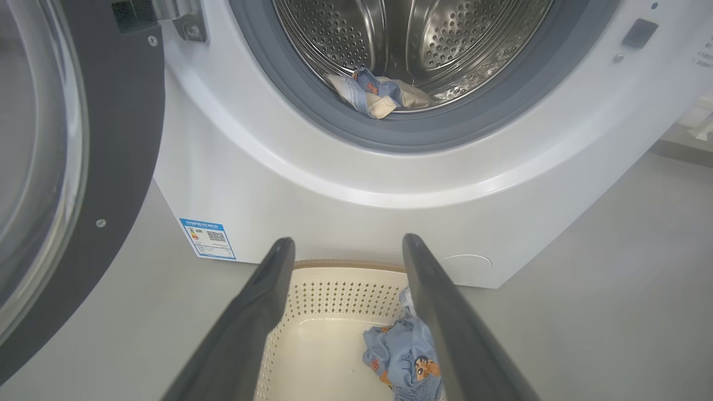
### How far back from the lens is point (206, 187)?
Looks like 321 mm.

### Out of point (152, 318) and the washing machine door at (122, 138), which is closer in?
Should be the washing machine door at (122, 138).

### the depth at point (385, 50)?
The camera is 473 mm from point (385, 50).

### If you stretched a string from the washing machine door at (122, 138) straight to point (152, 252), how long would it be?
324 mm or so.

